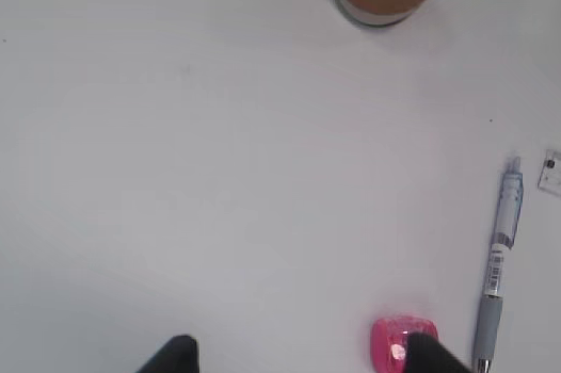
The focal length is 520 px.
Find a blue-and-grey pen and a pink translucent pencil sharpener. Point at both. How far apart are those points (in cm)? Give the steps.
Blue-and-grey pen: at (509, 208), depth ≈ 34.1 cm
Pink translucent pencil sharpener: at (390, 331), depth ≈ 30.1 cm
Difference across the image ≈ 11.1 cm
Depth difference = 34.1 − 30.1 = 4.0 cm
Distance = √(difference across the image² + depth difference²) = √(11.1² + 4.0²) = 11.8 cm
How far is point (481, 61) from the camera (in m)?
0.355
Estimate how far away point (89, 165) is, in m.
0.276
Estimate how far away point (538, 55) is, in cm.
36.9
